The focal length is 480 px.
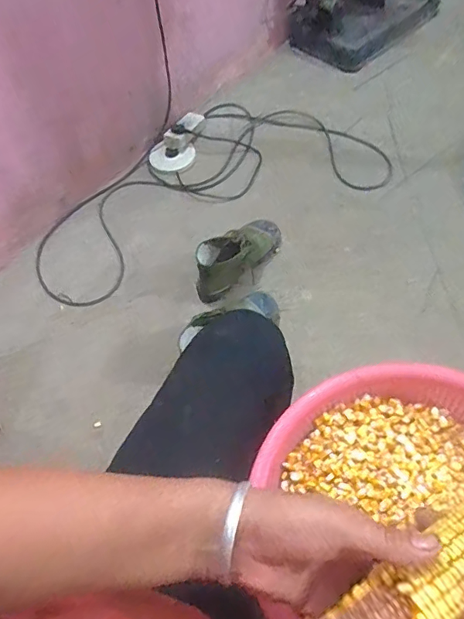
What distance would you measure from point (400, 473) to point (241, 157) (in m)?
1.046

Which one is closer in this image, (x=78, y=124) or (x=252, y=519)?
(x=252, y=519)

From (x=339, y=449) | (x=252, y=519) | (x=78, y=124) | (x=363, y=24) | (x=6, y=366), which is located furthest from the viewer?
(x=363, y=24)

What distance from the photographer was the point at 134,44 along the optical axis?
1.227 meters

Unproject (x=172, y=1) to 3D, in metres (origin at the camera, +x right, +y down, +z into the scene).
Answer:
(-0.156, -0.812, 1.261)

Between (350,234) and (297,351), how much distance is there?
31.9 cm

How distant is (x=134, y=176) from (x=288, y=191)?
1.384 feet

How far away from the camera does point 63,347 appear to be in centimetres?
103.3

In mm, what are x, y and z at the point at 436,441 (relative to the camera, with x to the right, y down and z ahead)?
(195, 125, 455)

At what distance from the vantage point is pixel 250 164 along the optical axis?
4.207 feet

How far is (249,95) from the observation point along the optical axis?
4.703ft

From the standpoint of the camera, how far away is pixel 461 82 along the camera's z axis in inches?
54.28

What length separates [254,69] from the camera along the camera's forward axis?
1.507m

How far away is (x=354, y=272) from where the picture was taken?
1.061 meters

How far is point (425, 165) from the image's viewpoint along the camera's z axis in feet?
4.102

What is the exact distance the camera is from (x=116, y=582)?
29.4 centimetres

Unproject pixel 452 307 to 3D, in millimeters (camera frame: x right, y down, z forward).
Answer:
(460, -4, 997)

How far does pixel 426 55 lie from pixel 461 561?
5.244ft

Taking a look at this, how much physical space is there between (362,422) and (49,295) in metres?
0.836

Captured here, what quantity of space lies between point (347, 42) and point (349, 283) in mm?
900

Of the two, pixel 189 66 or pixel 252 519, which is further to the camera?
pixel 189 66

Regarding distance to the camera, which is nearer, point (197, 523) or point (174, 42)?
point (197, 523)

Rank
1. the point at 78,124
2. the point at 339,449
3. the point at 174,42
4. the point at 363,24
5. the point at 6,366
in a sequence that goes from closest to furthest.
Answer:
the point at 339,449 < the point at 6,366 < the point at 78,124 < the point at 174,42 < the point at 363,24
